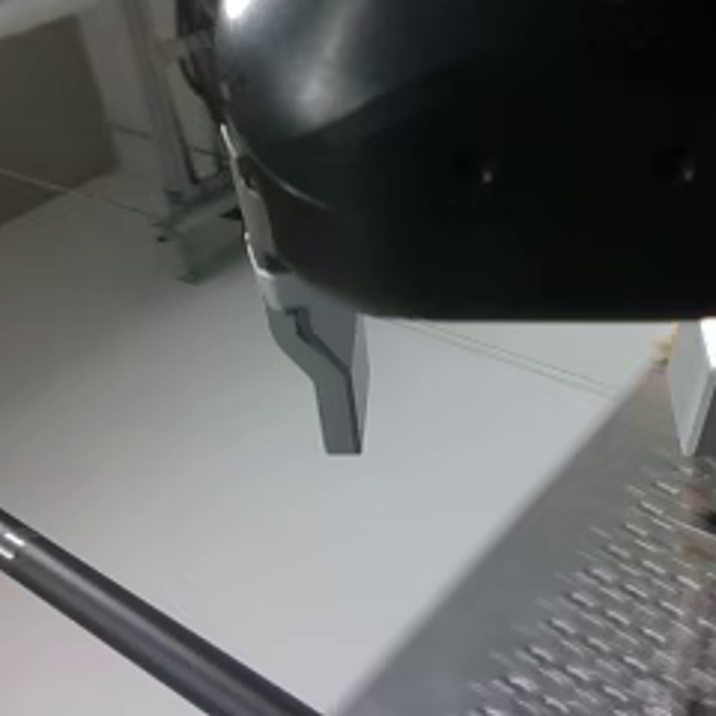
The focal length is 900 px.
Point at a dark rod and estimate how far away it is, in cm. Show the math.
Location: (201, 672)
Endpoints: (40, 594), (66, 554)
Size in the image = √((66 - 40)² + (594 - 554)²) = 48 px
Actual size ≈ 2.7 cm
Distance from the camera = focal length · actual size / size in the image = 900 · 2.7 / 48 = 50.6 cm
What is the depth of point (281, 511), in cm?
150.9
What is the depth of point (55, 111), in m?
2.474
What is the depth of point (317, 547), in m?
1.440
